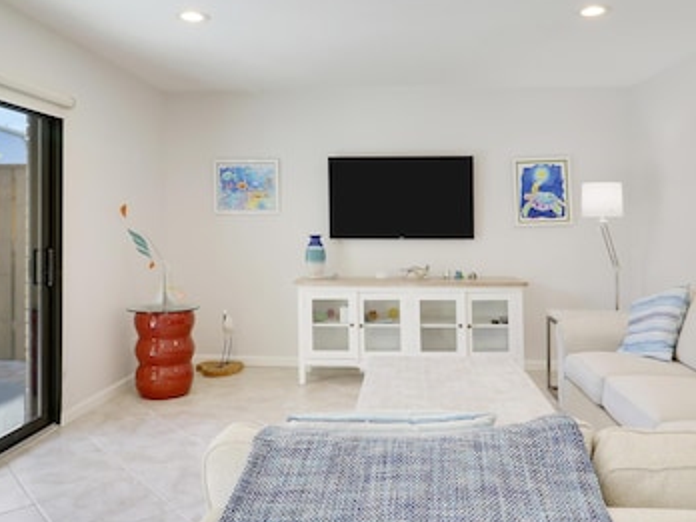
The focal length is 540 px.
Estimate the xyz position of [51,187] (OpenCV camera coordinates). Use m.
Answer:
(-1.77, -0.45, 3.29)

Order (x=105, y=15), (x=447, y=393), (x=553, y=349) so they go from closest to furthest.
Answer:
(x=447, y=393), (x=105, y=15), (x=553, y=349)

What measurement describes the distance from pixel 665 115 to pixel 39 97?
409cm

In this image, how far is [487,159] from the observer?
444 centimetres

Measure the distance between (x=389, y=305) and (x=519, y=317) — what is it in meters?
0.99

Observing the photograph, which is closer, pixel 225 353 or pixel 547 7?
pixel 547 7

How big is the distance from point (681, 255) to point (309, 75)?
295 centimetres

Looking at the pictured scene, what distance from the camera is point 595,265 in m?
4.39

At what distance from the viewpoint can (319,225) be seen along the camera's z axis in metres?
4.60

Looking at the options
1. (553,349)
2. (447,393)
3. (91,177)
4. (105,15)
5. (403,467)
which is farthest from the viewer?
(553,349)

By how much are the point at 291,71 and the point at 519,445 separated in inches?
137

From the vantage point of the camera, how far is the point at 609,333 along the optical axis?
3303 mm

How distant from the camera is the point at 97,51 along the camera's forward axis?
138 inches

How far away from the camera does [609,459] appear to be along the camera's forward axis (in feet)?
3.18

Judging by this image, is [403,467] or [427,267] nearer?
[403,467]

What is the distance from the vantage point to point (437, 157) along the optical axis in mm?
4440

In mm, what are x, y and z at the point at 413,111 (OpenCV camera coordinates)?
(544, -1251, 4464)

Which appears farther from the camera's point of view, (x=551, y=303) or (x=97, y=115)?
(x=551, y=303)

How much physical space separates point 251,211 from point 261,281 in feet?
1.98

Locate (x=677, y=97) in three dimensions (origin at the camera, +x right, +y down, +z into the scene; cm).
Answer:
(228, -114, 368)

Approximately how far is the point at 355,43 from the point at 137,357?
104 inches

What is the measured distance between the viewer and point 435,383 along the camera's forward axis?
8.46ft

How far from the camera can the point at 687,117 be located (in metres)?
3.57
